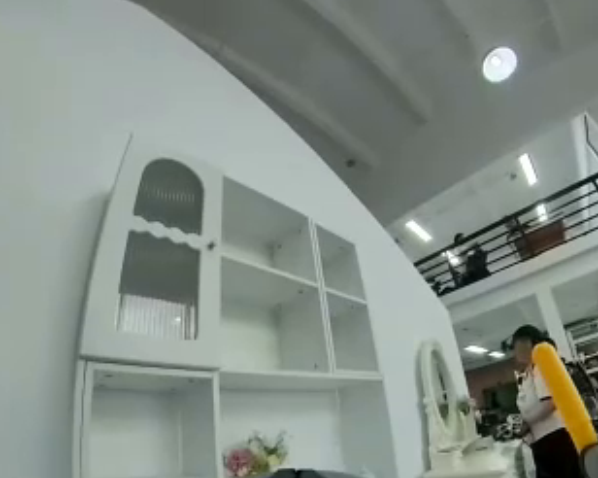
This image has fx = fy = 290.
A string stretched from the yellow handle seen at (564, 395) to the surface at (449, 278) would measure 526.3 cm.
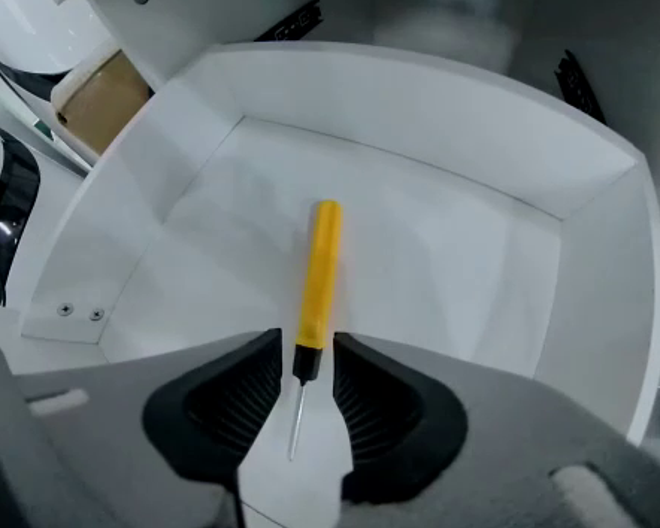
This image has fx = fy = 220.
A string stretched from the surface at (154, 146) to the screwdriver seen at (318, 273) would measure 16.2 cm.
